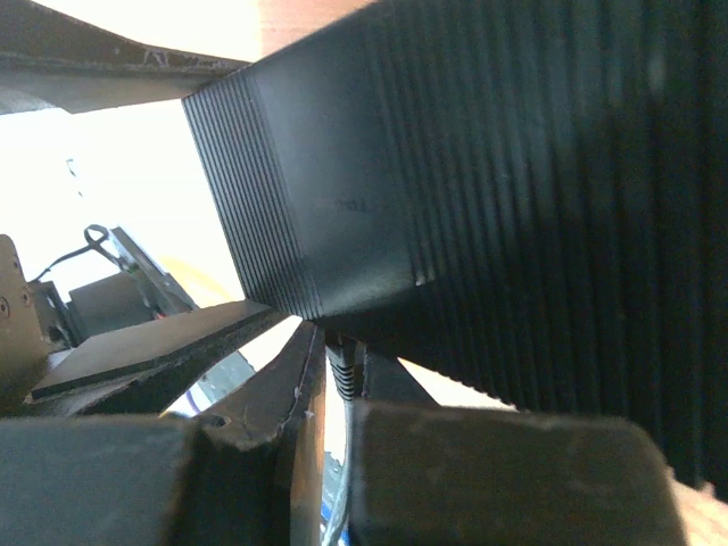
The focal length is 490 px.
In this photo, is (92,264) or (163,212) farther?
(92,264)

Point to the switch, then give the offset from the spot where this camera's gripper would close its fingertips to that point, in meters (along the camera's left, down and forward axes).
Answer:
[516,205], offset (-0.028, -0.026, -0.087)

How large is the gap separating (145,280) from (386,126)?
0.385 meters

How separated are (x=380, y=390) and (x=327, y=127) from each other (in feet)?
0.160

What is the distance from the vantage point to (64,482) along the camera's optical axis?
1.21 inches

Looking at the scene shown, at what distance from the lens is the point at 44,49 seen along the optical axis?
98 mm

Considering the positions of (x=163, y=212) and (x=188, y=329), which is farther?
(x=163, y=212)

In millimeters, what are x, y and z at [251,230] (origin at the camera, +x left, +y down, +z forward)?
(31, -12, 134)

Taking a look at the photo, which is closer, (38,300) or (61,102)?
(61,102)

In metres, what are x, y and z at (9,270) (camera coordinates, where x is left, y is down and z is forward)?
(0.101, -0.001, 0.136)

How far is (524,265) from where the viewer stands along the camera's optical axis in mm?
66

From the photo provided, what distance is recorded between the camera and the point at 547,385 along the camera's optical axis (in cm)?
7.1

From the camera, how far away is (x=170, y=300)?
0.386 metres

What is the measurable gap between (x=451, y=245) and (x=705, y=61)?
40 millimetres

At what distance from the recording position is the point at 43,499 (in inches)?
1.19

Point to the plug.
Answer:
(344,366)

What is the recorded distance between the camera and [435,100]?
0.221ft

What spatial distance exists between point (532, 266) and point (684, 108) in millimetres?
26

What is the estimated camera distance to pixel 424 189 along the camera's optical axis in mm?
75
